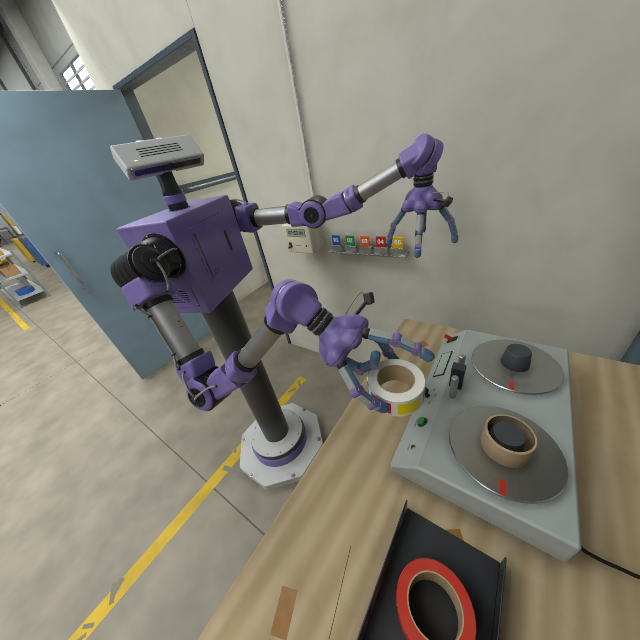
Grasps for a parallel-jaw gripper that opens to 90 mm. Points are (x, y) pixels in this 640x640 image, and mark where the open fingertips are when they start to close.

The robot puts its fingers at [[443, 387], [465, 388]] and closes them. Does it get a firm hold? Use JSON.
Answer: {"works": true}

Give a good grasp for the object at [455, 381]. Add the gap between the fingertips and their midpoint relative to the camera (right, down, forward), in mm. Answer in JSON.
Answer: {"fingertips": [[443, 385], [464, 387]], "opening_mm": 45, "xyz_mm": [324, 161, 634]}

